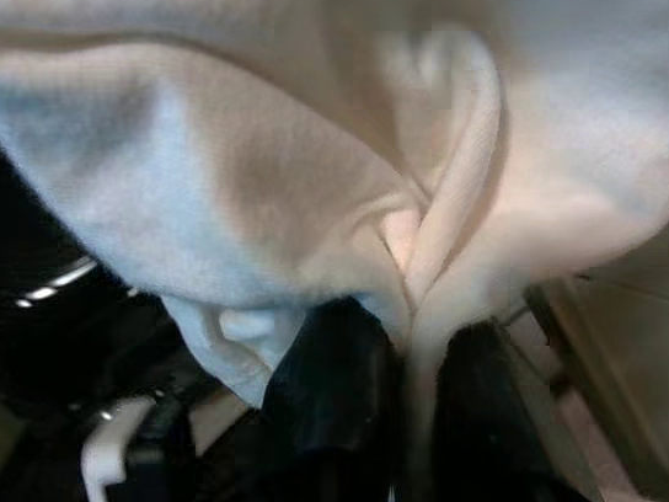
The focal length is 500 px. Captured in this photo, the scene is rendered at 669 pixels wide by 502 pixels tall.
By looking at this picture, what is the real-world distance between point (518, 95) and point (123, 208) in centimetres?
6.6

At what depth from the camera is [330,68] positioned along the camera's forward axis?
3.00 inches

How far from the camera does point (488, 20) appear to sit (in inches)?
3.13

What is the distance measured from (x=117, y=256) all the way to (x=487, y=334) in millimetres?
50

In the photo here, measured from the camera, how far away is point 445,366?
0.064 meters

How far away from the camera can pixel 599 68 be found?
2.99 inches

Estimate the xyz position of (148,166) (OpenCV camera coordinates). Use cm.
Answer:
(-2.3, -1.1, 6.3)

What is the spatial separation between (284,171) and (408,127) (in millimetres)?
28

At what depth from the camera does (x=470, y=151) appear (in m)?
0.078

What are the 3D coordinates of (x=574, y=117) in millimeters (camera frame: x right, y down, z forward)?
(40, -22, 81)

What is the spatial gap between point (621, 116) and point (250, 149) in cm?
5.9

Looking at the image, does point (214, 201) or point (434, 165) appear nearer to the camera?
point (214, 201)

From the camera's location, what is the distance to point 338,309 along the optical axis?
0.067 m

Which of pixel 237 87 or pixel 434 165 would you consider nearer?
pixel 237 87

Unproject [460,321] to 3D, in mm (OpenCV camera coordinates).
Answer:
(17, 10, 67)

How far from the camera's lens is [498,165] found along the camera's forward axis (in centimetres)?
8.6

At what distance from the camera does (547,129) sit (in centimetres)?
8.3

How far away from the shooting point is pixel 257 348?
0.094m

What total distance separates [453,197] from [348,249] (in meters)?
0.019

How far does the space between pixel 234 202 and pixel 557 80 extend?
2.24 inches
